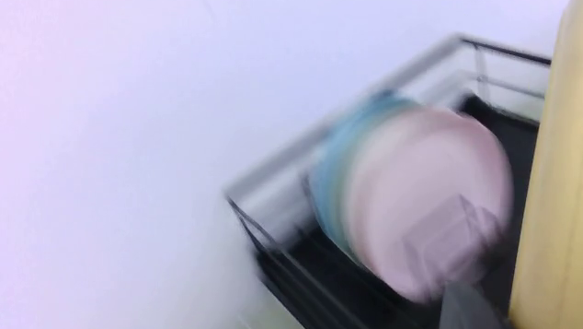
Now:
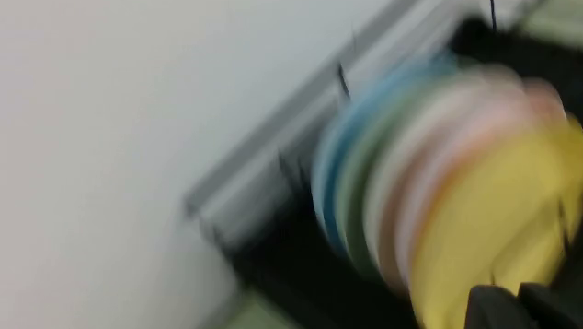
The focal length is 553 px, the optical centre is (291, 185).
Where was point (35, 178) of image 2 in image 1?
[135, 140]
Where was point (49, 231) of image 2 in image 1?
[134, 182]
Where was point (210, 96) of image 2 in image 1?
[258, 116]
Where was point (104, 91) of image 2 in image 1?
[190, 93]
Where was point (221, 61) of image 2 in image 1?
[269, 93]
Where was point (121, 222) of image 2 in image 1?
[182, 193]
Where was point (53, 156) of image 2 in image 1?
[150, 128]
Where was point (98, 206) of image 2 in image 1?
[169, 175]
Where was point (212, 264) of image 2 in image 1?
[240, 254]
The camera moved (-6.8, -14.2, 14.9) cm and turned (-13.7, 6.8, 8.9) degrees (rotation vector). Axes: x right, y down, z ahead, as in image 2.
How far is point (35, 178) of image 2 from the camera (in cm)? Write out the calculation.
Same point in image 1: (135, 140)
Lens distortion: small
Without the rotation = (135, 140) rotated by (13.7, -6.8, -8.9) degrees = (36, 30)
Parallax in y = 30 - 178 = -148 px
Pixels from centre = 30 - 185 = -155 px
Depth = (focal length × move down - pixels from centre × move ahead) / parallax = (553 × (-14.2) - (-155) × 14.9) / (-148) = (-7852.6 - (-2309.5)) / (-148) = -5543.1 / (-148) = 37.5 cm
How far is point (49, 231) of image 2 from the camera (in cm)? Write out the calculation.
Same point in image 1: (134, 182)
Lens distortion: small
Without the rotation = (134, 182) rotated by (13.7, -6.8, -8.9) degrees = (46, 76)
Parallax in y = 76 - 231 = -155 px
Pixels from centre = 76 - 185 = -109 px
Depth = (focal length × move down - pixels from centre × move ahead) / parallax = (553 × (-14.2) - (-109) × 14.9) / (-155) = (-7852.6 - (-1624.1)) / (-155) = -6228.5 / (-155) = 40.2 cm
